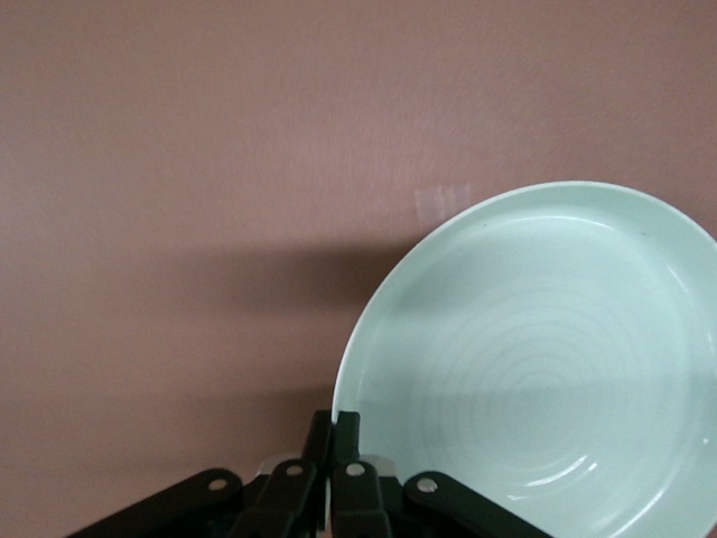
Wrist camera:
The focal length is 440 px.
(1) From the camera, how far is pixel (169, 231) in millimetres? A rough figure will do. Don't use digits.
Solution: One hundred ninety-six millimetres.
(2) Depth of pixel (388, 354) from the viewer in millimetres? A rough figure will do. Don't use digits.
Solution: One hundred sixty-seven millimetres.
(3) Looking at this photo, what's the depth of pixel (590, 164) in millimetres? A rough figure will do. Don't use digits.
Solution: One hundred eighty-three millimetres.
(4) Does pixel (593, 73) or pixel (379, 489) sit farther from the camera?
Solution: Pixel (593, 73).
(5) Straight-line distance, pixel (593, 73) to pixel (590, 164) in millimetres? A rough figure will do. Don't use digits.
Solution: Thirty-seven millimetres.
(6) Checking: how far is pixel (422, 291) from my camera right now in millimetres? A rough figure will do. Don't use digits.
Solution: One hundred sixty-six millimetres.
(7) Depth estimate for pixel (350, 428), please. Use millimetres. A rough figure will do. Don't use digits.
Solution: One hundred forty-six millimetres.
